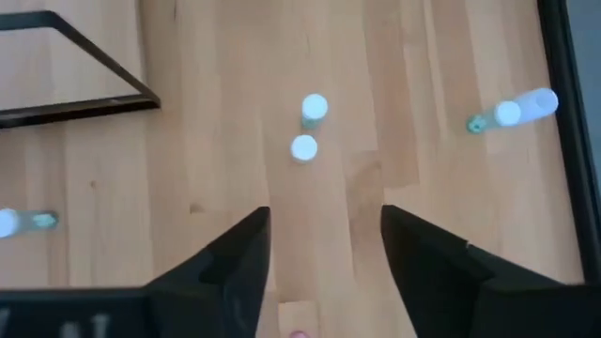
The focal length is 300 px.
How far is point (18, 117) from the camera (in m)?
0.341
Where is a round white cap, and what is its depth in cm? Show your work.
Position in the image: (303, 148)
Edge pixels: (304, 135), (304, 161)
Size in pixels = 161 - 135 = 26 px
Actual size ≈ 2.7 cm
Distance from the camera = focal length * actual size / size in pixels = 300 * 2.7 / 26 = 31.2 cm
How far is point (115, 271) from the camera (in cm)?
35.1
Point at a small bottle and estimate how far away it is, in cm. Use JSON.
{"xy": [20, 222], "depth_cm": 30.6}
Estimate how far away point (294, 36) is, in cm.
38.7
